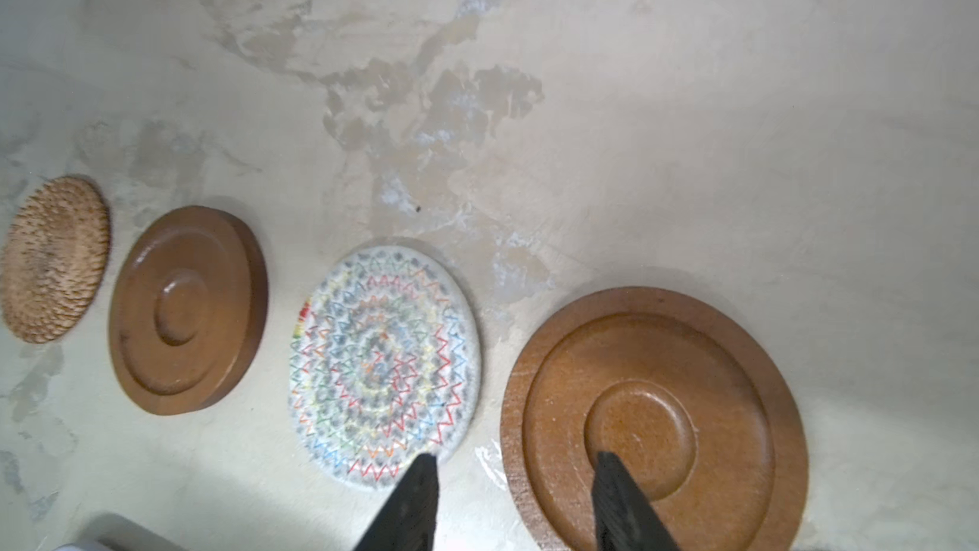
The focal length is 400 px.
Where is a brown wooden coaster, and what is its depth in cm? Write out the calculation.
Pixel: (639, 378)
Opposite edges: (500, 432), (807, 454)
Span in the image = sqrt((807 - 500)**2 + (454 - 432)**2) = 308 px
Actual span ~ 11.1 cm
Distance = focal length * actual span / span in the image = 400 * 11.1 / 308 = 14.4 cm
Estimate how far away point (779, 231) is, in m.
0.159
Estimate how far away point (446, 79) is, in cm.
21.3
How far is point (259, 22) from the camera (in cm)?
26.0
